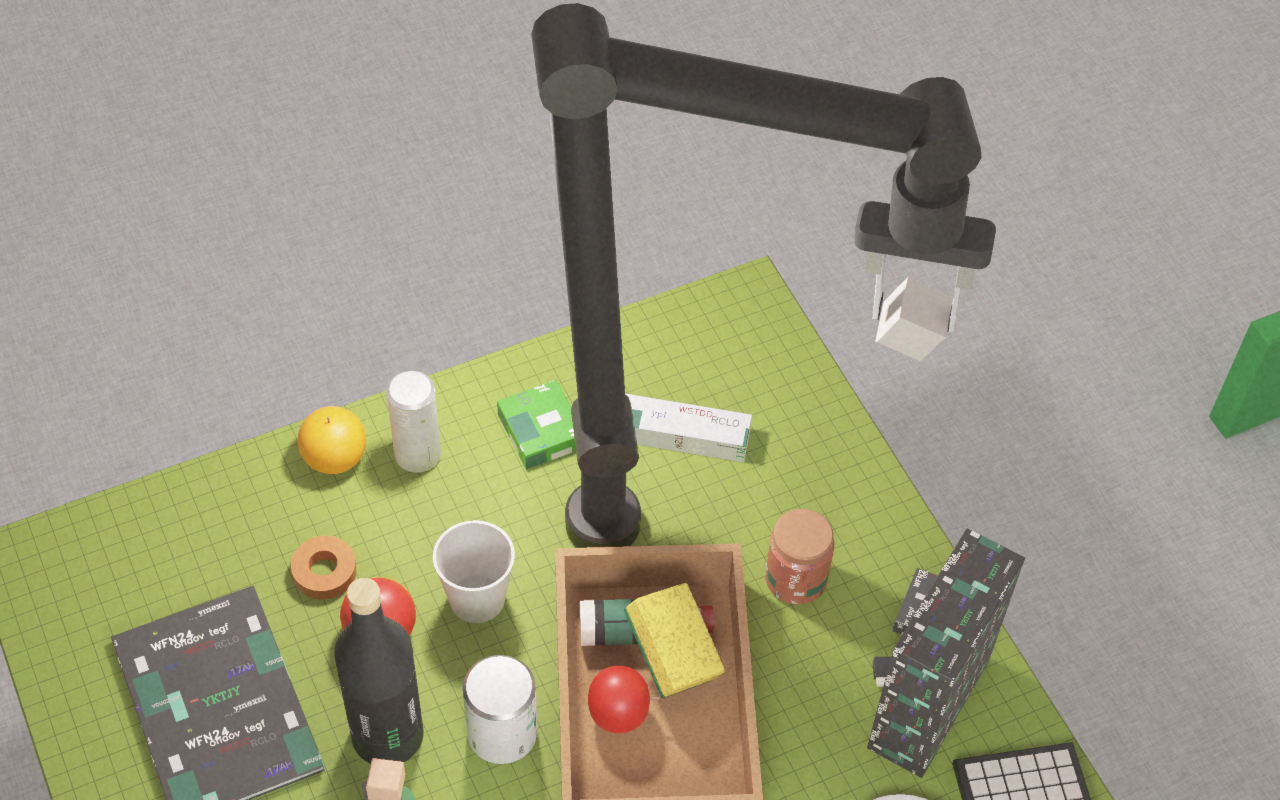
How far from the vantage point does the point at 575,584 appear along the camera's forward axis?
2.26 metres

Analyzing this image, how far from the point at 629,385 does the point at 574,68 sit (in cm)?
80.7

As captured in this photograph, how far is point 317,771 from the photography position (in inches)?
84.21

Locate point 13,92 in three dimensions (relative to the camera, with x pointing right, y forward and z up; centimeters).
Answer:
(-109.2, 359.0, 53.6)

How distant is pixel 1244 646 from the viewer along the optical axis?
119.11 inches

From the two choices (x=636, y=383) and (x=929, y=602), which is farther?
(x=636, y=383)

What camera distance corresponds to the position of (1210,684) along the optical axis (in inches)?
117.64

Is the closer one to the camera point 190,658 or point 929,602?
point 929,602

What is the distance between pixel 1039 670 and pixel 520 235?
1.12m

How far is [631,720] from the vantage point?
2.13 metres

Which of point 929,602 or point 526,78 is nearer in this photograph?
point 929,602

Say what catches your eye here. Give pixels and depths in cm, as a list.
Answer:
- bottle [378, 679]: 199.0 cm

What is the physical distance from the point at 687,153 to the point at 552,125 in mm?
1809

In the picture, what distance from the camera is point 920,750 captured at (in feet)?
6.92

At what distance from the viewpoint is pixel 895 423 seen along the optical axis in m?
3.24

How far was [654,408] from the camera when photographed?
2.37 metres

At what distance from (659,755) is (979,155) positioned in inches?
29.00

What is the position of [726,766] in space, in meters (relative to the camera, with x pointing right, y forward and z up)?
(0.090, 2.152, -0.383)
